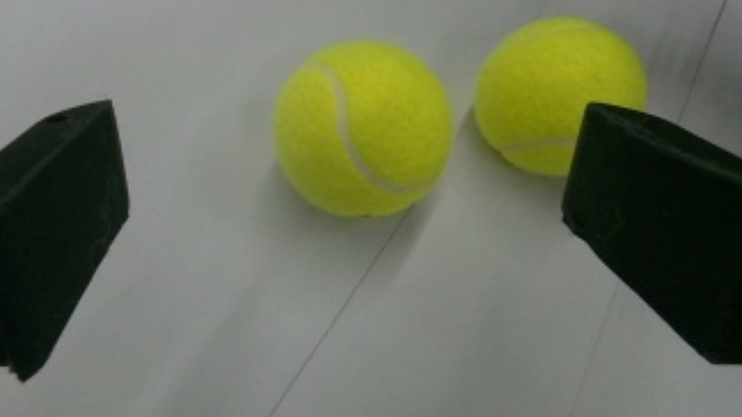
Measure the width of the tennis ball seen at <362, 113> from the image.
2.4 in.
